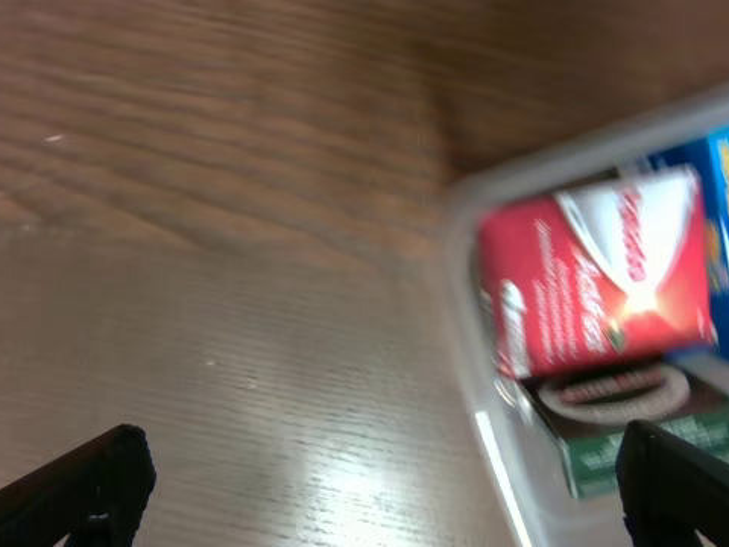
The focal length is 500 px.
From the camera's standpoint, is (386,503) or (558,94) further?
(386,503)

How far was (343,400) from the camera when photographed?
0.782 feet

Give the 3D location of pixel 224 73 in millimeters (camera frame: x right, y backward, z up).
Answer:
(-63, -222, 89)

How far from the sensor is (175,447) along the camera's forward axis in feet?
0.800

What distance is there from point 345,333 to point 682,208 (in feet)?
0.492

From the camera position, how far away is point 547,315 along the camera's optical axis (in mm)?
196

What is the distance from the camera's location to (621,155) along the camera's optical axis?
0.723 ft

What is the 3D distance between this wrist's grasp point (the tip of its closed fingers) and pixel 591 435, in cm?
11.1

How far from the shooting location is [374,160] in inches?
8.82

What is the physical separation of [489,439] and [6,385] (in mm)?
238

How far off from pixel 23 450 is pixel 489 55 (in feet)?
0.963

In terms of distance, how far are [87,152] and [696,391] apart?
27.5cm

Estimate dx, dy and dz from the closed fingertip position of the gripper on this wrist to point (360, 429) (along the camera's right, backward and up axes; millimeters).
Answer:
(-3, -144, -42)

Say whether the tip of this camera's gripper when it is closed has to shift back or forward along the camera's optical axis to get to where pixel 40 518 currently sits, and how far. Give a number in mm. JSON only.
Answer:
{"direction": "back", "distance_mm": 25}

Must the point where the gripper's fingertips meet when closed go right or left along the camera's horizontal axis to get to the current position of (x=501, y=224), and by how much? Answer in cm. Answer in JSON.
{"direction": "right", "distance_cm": 5.3}

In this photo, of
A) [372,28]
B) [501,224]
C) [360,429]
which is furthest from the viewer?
[360,429]

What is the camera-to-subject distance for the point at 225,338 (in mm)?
236

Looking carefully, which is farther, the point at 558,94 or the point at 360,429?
the point at 360,429

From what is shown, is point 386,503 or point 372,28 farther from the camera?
point 386,503

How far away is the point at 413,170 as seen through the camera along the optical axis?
22.4 cm

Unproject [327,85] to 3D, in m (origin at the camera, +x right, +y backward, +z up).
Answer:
(-0.017, -0.221, 0.084)

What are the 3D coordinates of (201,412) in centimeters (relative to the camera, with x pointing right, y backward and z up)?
(-8.0, -24.1, -6.8)

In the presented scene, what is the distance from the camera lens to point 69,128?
0.744 feet

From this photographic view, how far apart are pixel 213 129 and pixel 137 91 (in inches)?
1.50

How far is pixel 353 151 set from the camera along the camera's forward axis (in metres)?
0.224

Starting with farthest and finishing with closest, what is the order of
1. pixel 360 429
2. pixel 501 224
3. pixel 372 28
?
pixel 360 429 > pixel 372 28 > pixel 501 224

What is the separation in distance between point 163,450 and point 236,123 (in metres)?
0.162
